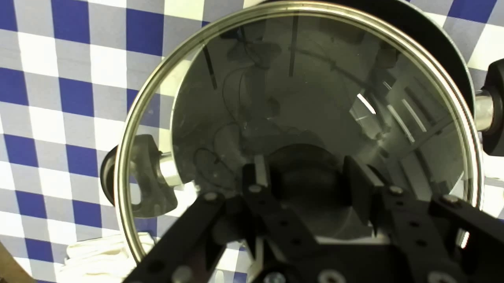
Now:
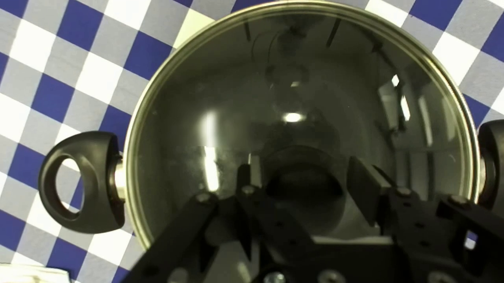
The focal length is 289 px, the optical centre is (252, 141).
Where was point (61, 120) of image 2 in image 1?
[92, 114]
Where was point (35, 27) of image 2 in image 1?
[32, 36]
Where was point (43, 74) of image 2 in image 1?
[59, 78]
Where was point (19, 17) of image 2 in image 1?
[15, 31]
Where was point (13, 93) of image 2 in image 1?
[42, 103]
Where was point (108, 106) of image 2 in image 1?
[127, 90]
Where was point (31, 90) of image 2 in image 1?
[56, 96]
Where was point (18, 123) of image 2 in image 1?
[58, 128]
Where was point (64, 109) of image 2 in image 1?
[91, 103]
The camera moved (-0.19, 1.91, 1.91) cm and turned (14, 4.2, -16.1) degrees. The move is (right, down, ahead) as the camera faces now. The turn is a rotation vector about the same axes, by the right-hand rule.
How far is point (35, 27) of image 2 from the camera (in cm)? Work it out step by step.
Same point in image 1: (32, 36)
Lens distortion: small
With the camera's turn undone = (32, 36) rotated by (-14, -4.2, 16.1) degrees = (45, 50)
Parallax in y = 50 - 27 = 23 px
Pixels from centre = 50 - 141 = -91 px
Depth = (focal length * move down - pixels from centre * move ahead) / parallax = (289 * 1.91 - (-91) * 1.91) / 23 = (551.99 - (-173.81)) / 23 = 725.8 / 23 = 31.6 cm
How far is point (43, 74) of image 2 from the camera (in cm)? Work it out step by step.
Same point in image 1: (59, 78)
Lens distortion: small
With the camera's turn undone = (59, 78) rotated by (-14, -4.2, 16.1) degrees = (53, 94)
Parallax in y = 94 - 74 = 20 px
Pixels from centre = 94 - 141 = -47 px
Depth = (focal length * move down - pixels from centre * move ahead) / parallax = (289 * 1.91 - (-47) * 1.91) / 20 = (551.99 - (-89.77)) / 20 = 641.76 / 20 = 32.1 cm
